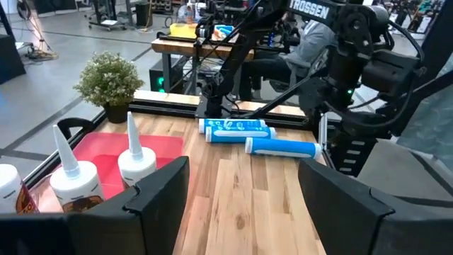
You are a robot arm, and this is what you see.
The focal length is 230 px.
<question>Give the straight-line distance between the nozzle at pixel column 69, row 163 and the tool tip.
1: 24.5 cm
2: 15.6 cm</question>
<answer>1</answer>
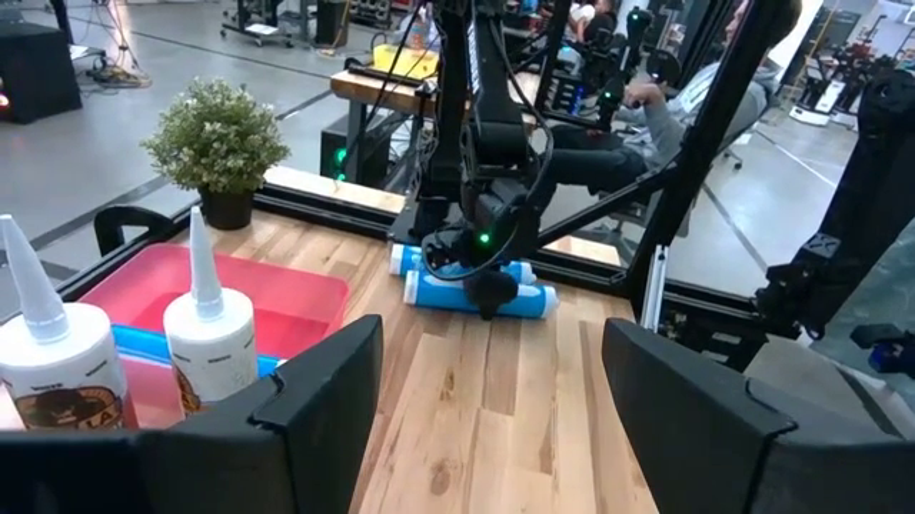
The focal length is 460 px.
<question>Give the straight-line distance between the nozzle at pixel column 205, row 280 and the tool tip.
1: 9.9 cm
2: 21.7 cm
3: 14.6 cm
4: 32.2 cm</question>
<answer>2</answer>
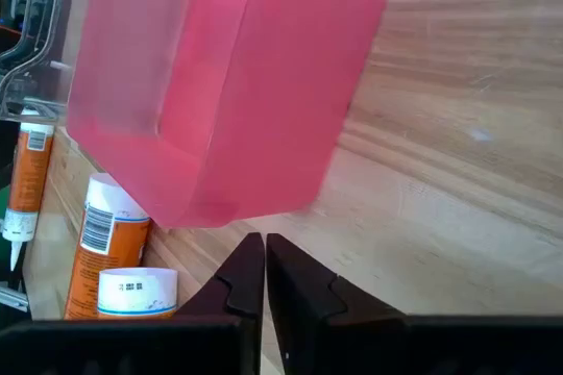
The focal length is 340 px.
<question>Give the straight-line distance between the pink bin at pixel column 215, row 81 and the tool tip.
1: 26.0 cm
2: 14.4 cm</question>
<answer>2</answer>
